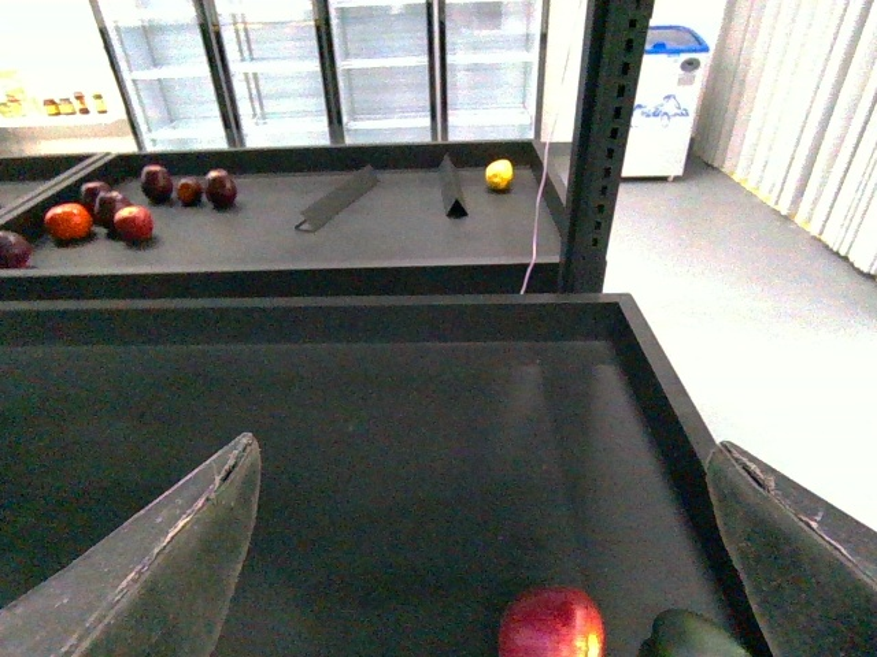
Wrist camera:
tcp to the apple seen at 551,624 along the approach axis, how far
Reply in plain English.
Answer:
The apple seen at 551,624: 16.7cm.
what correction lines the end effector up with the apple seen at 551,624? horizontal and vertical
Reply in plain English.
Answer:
The move is 7.6cm right and 32.2cm down.
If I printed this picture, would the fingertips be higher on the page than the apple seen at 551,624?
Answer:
Yes.
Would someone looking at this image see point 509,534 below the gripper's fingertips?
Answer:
Yes.
